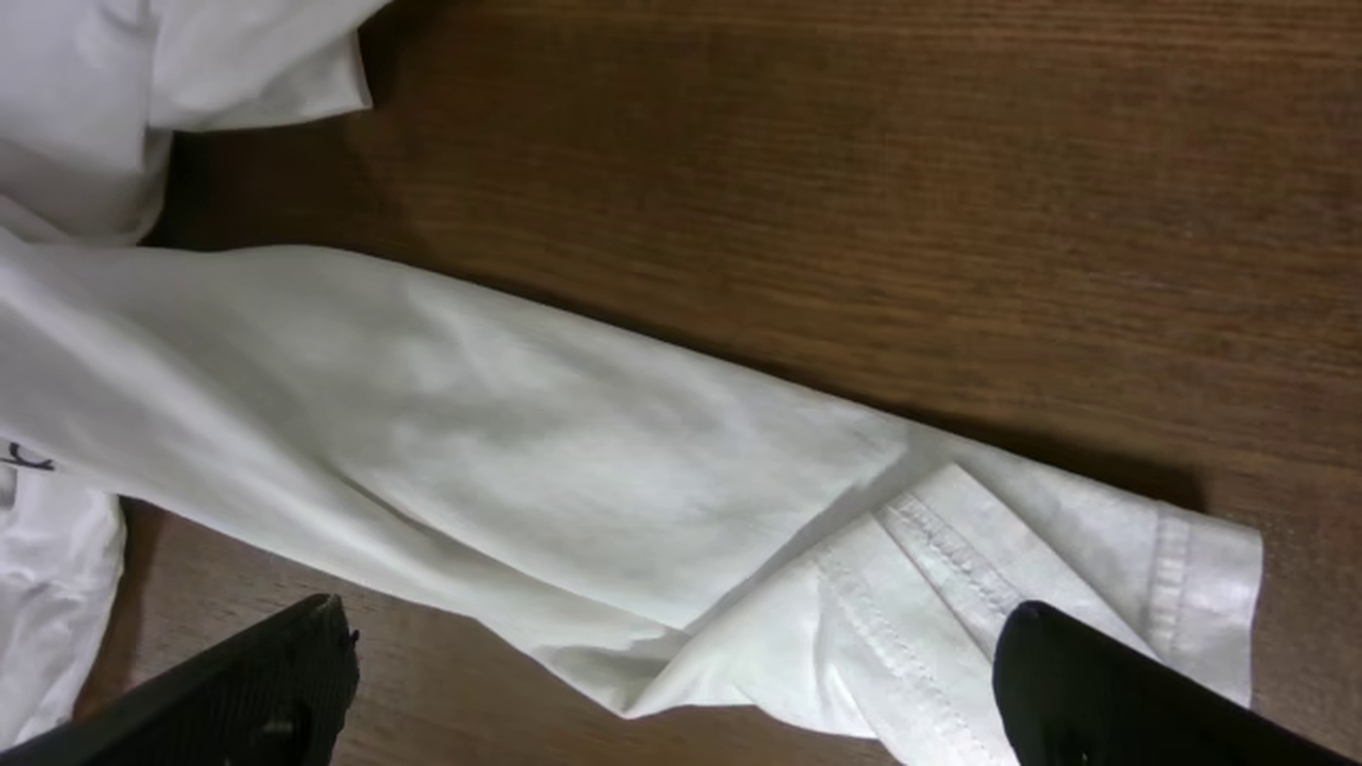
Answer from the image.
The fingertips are 10.3 centimeters off the work surface.
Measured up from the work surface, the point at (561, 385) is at 0.0 centimeters.
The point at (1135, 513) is 1.5 centimeters above the work surface.
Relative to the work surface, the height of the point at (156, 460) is 3.6 centimeters.
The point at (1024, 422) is 0.0 centimeters above the work surface.
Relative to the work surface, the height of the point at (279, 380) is 1.6 centimeters.
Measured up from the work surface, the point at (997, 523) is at 2.2 centimeters.
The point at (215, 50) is 2.7 centimeters above the work surface.
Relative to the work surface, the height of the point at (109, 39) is 3.4 centimeters.
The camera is 19.4 centimeters above the work surface.
